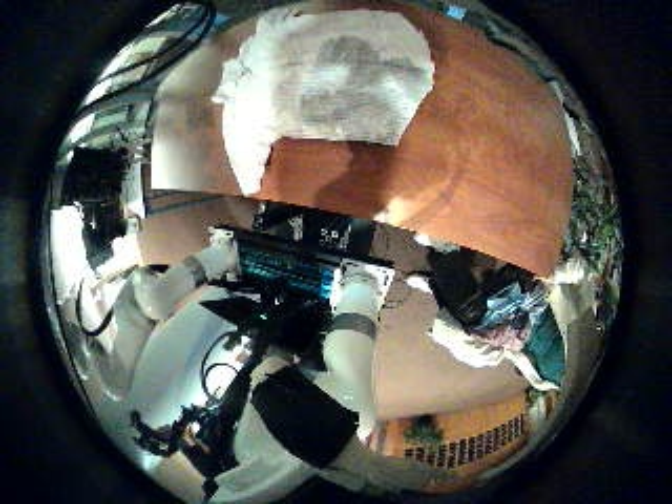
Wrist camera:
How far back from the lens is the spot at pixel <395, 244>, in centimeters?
101.0 cm.
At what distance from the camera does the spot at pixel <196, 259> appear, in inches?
14.4 in.
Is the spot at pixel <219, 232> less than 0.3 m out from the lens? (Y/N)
N.
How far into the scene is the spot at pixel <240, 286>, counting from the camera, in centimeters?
51.5 cm.
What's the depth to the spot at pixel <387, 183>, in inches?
9.8 in.
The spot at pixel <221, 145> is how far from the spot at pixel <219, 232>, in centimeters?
27.6 cm.
